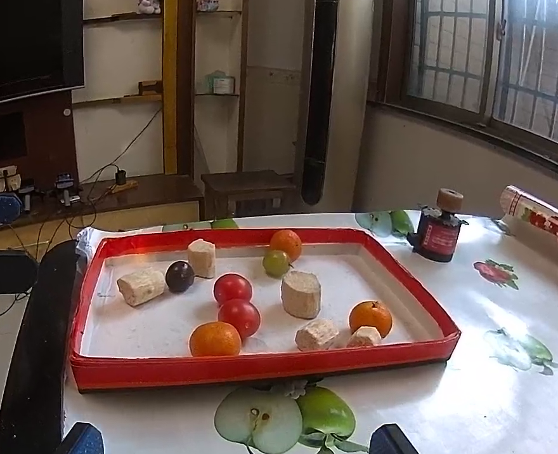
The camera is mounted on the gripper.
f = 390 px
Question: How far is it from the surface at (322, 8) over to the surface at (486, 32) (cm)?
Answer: about 84.0 cm

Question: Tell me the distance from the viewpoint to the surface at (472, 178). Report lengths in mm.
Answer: about 1632 mm

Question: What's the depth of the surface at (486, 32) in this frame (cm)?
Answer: about 162.9 cm

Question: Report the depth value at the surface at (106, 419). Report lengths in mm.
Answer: about 209 mm

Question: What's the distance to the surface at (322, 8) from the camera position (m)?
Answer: about 1.817 m

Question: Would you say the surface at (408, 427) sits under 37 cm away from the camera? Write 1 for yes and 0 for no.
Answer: 1

